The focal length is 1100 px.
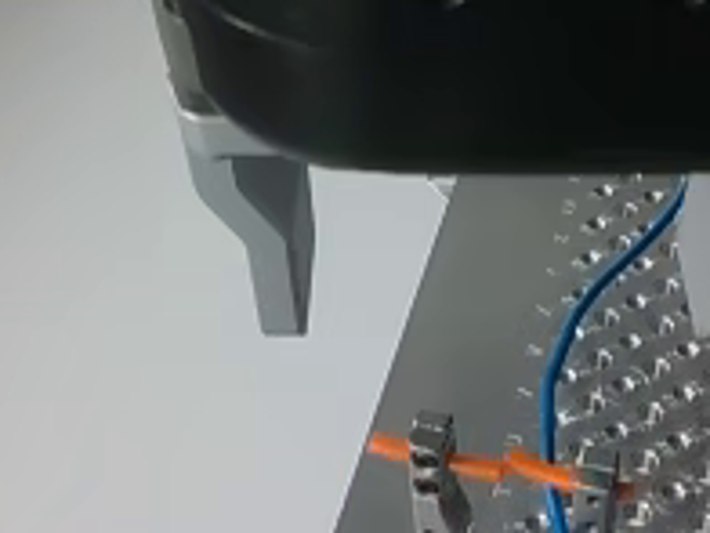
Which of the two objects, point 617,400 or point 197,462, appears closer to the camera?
point 617,400

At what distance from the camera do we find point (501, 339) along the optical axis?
1.305ft

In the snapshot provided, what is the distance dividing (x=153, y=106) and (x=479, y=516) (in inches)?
57.84

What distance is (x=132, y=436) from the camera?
1.29 metres

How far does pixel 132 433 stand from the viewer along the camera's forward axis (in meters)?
1.30

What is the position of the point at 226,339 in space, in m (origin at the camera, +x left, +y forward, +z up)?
(0.160, 1.388, -0.091)

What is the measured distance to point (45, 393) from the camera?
135.4 centimetres

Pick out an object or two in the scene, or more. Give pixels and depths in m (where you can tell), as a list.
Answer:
- metal clip (432,509): 0.175 m
- blue cable (548,386)

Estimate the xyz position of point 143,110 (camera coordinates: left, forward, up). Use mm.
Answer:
(329, 1734, 243)

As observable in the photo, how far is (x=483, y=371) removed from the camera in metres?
0.39

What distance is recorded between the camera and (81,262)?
1.51m

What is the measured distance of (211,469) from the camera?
1.25m

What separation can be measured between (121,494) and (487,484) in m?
0.95

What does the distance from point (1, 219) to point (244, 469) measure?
1.926ft

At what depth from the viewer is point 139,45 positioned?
185.4 centimetres

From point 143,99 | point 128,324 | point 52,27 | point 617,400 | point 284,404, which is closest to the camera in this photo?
point 617,400

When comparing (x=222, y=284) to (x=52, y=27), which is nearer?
(x=222, y=284)

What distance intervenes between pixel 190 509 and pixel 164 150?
2.072 ft
